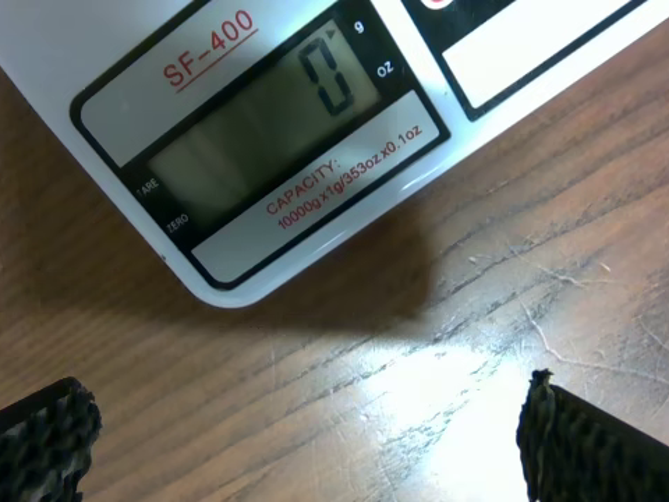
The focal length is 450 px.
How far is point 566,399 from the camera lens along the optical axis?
0.09 m

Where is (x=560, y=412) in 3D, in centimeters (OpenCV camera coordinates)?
(4.3, 3.1, 8.8)

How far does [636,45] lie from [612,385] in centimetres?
9.5

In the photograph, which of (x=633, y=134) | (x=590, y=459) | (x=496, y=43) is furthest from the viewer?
(x=633, y=134)

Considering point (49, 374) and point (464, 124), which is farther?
point (49, 374)

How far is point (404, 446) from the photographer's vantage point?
140 millimetres

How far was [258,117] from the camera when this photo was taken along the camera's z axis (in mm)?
101

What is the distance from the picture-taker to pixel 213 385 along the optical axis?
5.25 inches

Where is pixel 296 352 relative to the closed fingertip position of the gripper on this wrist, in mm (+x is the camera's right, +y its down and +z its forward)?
(-5, -4, 37)

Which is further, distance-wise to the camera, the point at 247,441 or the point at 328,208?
the point at 247,441

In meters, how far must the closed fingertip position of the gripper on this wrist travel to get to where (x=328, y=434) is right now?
0.05

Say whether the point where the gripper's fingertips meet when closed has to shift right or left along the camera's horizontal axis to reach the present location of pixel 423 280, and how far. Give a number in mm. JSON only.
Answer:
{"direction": "right", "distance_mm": 31}

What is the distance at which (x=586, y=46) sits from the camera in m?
0.10

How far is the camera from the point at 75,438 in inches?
3.57

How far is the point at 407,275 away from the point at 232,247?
0.05 meters

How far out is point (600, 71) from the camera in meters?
0.12

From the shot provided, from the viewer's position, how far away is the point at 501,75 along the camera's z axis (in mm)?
104

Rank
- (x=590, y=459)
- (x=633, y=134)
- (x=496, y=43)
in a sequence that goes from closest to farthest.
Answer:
(x=590, y=459) → (x=496, y=43) → (x=633, y=134)

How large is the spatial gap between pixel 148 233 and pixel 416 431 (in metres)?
0.10

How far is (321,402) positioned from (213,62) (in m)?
0.10

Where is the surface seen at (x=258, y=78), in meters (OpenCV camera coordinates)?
(-0.017, -0.038, 0.098)

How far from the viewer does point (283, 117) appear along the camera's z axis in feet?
0.33

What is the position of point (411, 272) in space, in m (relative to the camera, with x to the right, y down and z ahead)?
(0.021, 0.006, 0.129)

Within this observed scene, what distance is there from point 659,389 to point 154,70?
164mm

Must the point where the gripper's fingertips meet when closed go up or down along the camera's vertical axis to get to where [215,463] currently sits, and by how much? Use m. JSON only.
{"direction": "down", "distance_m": 0.032}

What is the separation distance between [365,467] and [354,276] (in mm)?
61

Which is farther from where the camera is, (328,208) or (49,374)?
(49,374)
